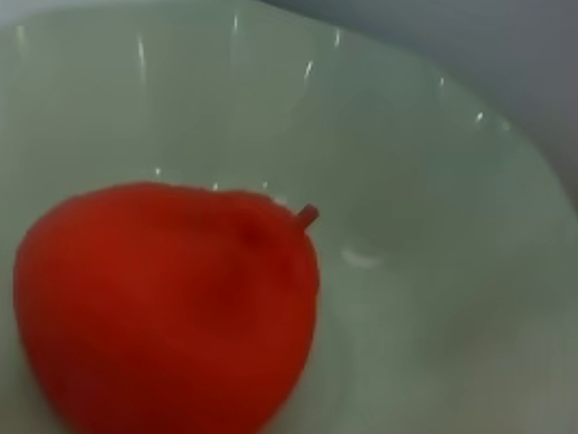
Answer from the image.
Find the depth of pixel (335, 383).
392 mm

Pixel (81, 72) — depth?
416 mm

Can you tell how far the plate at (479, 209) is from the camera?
404 mm

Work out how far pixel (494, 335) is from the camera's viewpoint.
384 mm

